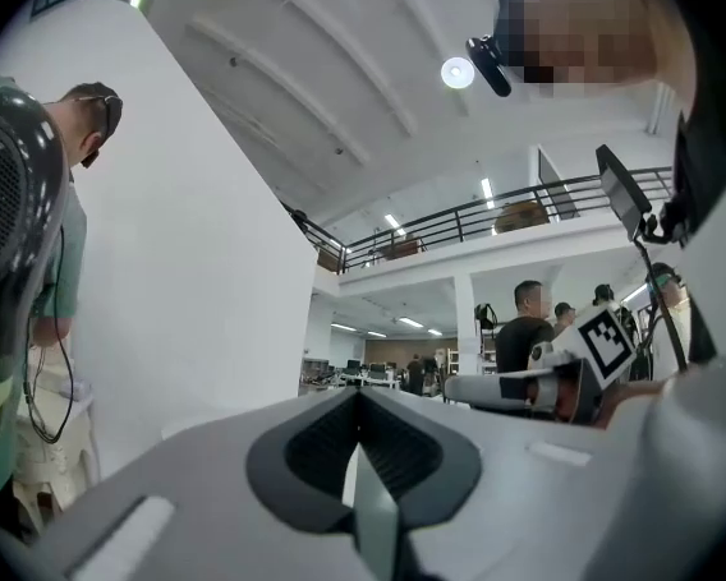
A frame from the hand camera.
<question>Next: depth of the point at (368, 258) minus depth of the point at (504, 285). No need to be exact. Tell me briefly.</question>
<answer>179 cm more distance.</answer>
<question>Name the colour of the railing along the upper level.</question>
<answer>The railing is black.</answer>
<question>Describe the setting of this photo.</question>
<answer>It is a large indoor workspace with a high ceiling and several people in it.</answer>
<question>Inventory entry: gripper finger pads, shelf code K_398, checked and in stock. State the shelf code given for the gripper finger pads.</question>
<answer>K_398</answer>
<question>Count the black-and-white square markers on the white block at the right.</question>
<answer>There is one black-and-white square marker.</answer>
